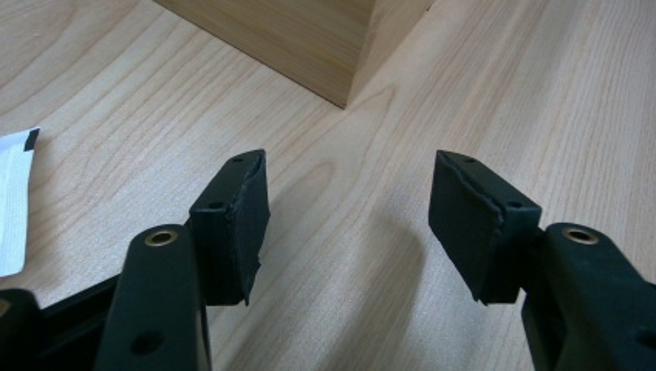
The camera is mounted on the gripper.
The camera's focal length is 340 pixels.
i need the depth for the surface at [243, 82]
Options: 13.1cm | 25.3cm
13.1cm

distance camera the surface at [628, 194]
Options: 28.5cm | 13.4cm | 60.8cm | 129.5cm
13.4cm

Depth of the surface at [92, 164] from the viewer?
Options: 23.2cm | 10.6cm
10.6cm

Tell me if the surface at [73, 183] is nearer to the camera than 16cm.
Options: Yes | No
Yes

How far is the surface at [628, 194] away from the surface at [392, 138]?
Options: 5.1cm | 19.0cm | 36.7cm | 9.9cm
9.9cm

Camera-to-surface at [392, 138] range?
Options: 20.2cm | 13.0cm
13.0cm

Tell me which of the surface at [170, 28] and the surface at [240, 248] is more distant from the lens.
Options: the surface at [170, 28] | the surface at [240, 248]
the surface at [170, 28]

